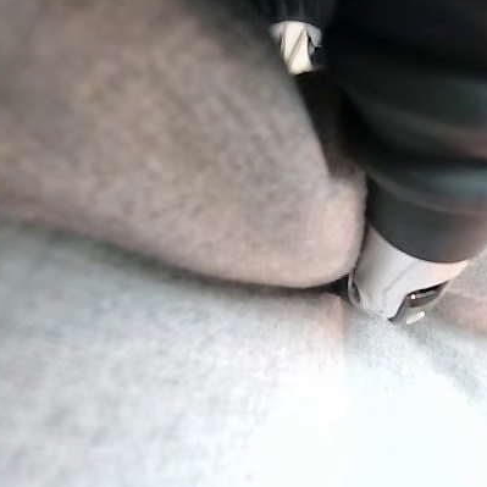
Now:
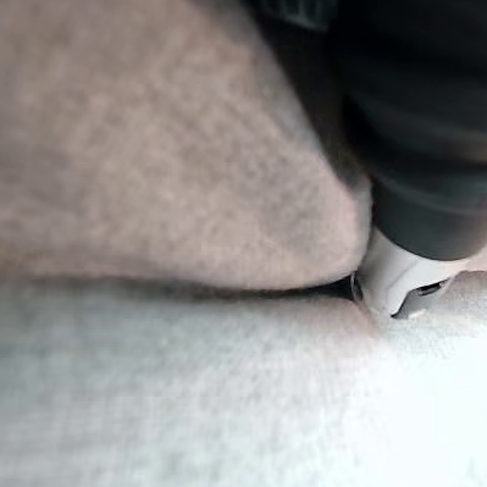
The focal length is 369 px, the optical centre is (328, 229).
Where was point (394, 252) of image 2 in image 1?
moved
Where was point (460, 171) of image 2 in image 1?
on the gripper
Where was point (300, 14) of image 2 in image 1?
on the gripper
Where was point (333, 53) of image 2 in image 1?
on the gripper
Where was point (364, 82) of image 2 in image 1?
on the gripper
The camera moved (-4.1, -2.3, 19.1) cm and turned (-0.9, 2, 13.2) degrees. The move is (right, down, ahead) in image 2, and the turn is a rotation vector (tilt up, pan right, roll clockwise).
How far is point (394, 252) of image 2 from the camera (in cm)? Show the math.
In image 1: it moved, so can't triangulate
Depth ≈ 7.4 cm
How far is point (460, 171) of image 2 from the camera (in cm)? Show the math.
In image 1: it moves with the camera, so can't triangulate
Depth ≈ 6.2 cm
